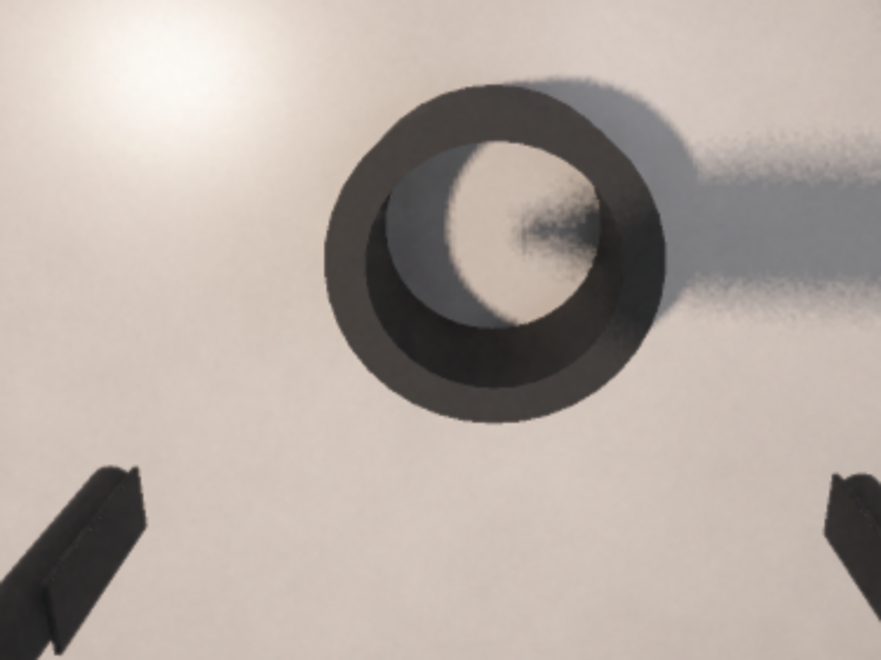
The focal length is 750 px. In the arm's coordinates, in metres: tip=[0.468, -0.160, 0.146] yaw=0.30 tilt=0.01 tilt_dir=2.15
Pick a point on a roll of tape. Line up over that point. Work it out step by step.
Roll of tape: at (503, 355)
Where the gripper would land: (485, 237)
Error right in the image ~ 0.006 m
Error up in the image ~ -0.034 m
Image right, in the arm's axes = (cos(yaw), sin(yaw)) = (cos(0.30), sin(0.30)) = (0.955, 0.296)
Image up, in the arm's axes = (-sin(yaw), cos(yaw)) = (-0.296, 0.955)
Move = error right * image right + error up * image up = 0.006 * (0.955, 0.296) + (-0.034) * (-0.296, 0.955) = (0.016, -0.031) m
Goal = tip + move = (0.468, -0.160) + (0.016, -0.031) = (0.484, -0.191) m
Distance to move = sqrt(0.016**2 + (-0.031)**2) = 0.035 m
Lined up before moving (within 0.02 m)? 0.035 >= 0.02, so no
